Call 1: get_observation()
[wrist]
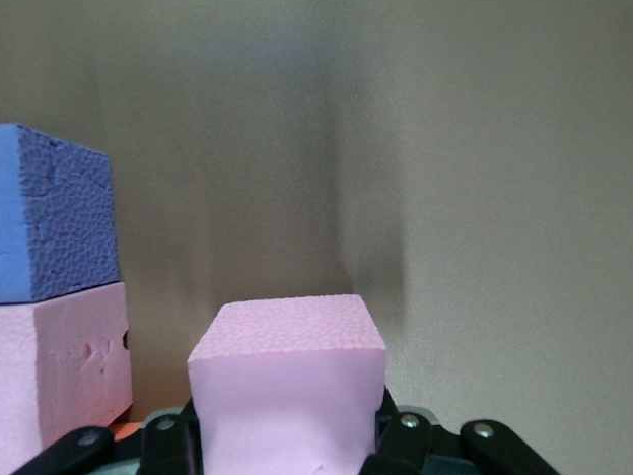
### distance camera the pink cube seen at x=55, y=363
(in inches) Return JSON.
{"value_in": 5.5}

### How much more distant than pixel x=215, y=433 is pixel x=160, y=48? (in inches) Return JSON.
{"value_in": 2.9}

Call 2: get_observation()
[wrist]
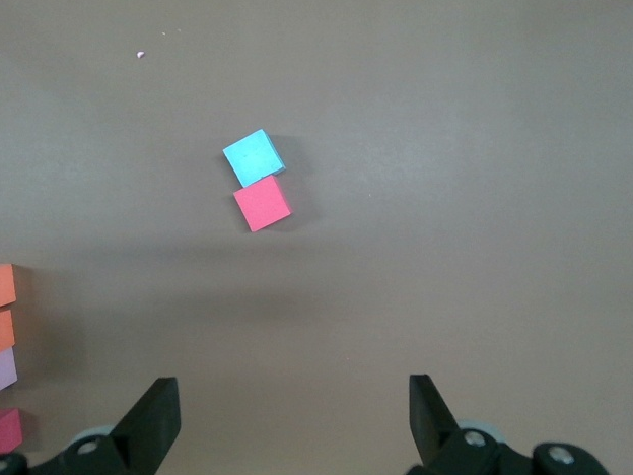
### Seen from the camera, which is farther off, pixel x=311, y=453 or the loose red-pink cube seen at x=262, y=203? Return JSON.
{"value": "pixel x=311, y=453"}

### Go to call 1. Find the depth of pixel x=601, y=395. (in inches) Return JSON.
{"value_in": 7.3}

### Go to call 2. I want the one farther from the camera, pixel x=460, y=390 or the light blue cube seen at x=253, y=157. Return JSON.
{"value": "pixel x=460, y=390"}

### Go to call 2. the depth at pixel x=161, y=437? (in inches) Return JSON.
{"value_in": 5.2}

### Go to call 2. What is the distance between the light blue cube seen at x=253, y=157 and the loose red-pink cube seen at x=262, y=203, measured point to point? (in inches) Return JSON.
{"value_in": 2.5}

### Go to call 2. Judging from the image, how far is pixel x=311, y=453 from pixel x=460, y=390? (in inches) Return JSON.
{"value_in": 10.3}

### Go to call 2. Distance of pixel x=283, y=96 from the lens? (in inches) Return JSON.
{"value_in": 22.6}

